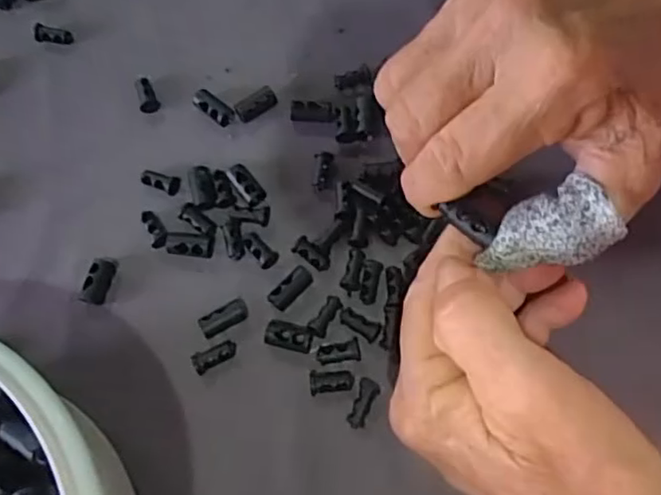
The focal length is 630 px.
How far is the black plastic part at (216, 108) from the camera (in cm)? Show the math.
Edges: (195, 92), (231, 121)
True size ≈ 2.1 cm
Apparent size = √((231 - 195)² + (121 - 92)²) = 46 px
Distance from the camera = focal length · true size / apparent size = 630 · 2.1 / 46 = 28.8 cm
